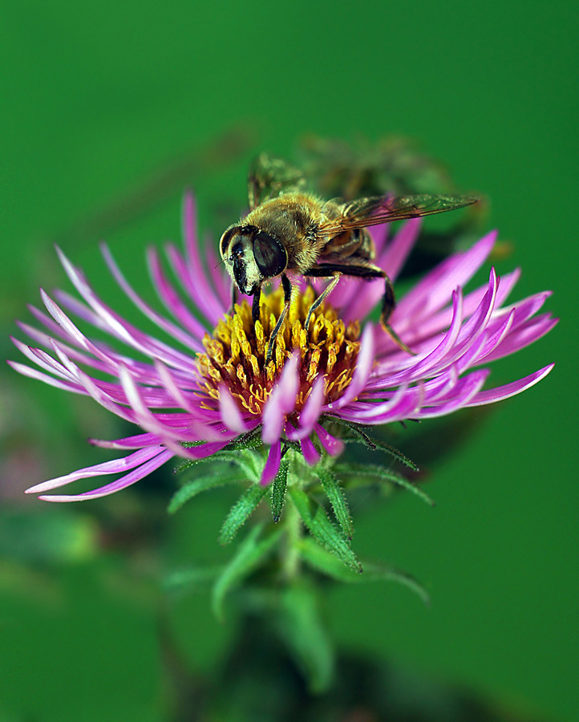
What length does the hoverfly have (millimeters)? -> 16 mm
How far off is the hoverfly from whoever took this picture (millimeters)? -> 64 mm
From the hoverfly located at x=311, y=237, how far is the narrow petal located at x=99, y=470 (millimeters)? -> 20 mm
